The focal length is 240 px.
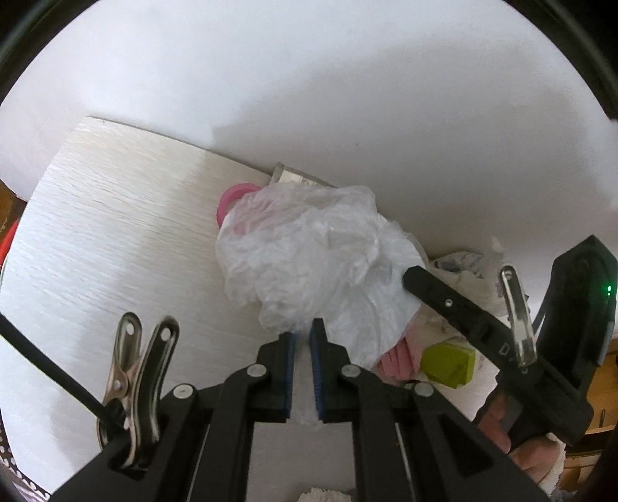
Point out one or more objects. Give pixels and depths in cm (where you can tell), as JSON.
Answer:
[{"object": "pink ring", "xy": [236, 193]}, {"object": "crumpled clear plastic bag", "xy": [317, 263]}, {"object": "white wood-grain table", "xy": [116, 232], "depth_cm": 15.1}]

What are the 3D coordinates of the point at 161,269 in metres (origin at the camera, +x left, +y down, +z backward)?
(0.111, 0.005, -0.167)

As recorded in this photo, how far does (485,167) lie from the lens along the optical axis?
157 mm

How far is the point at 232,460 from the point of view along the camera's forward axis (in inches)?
1.60

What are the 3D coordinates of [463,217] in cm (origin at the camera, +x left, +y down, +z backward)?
(-19.8, -5.5, -23.5)

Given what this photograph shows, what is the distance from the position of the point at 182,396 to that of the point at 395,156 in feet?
0.726

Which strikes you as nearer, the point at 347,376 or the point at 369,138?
the point at 347,376

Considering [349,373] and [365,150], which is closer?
[349,373]

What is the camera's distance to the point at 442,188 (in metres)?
0.203

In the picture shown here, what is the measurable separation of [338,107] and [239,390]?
0.184 meters

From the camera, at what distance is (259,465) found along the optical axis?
0.557 ft

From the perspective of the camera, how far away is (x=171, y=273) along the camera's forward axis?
0.170m

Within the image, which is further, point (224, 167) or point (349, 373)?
point (224, 167)

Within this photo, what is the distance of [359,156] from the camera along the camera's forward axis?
19.4 centimetres

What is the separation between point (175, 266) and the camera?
0.567ft

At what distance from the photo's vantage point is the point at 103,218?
147 mm

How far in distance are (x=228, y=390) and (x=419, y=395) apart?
0.201 ft

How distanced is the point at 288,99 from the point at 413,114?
0.312 ft
